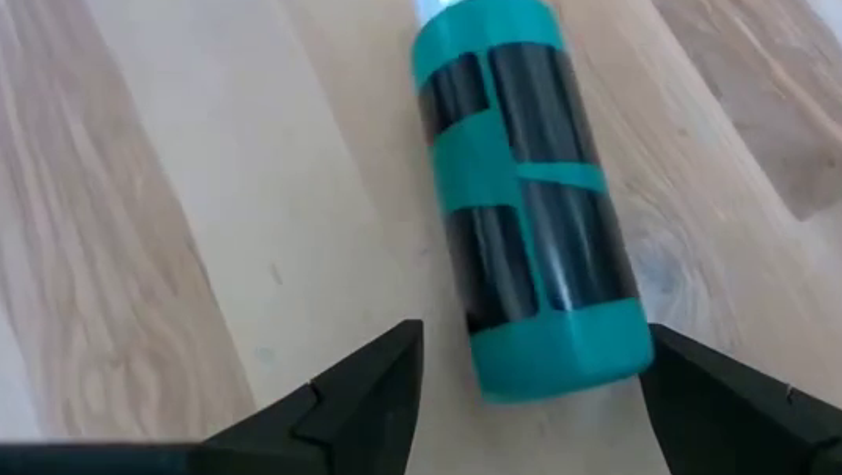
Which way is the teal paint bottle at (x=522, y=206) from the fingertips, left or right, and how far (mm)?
4 mm left
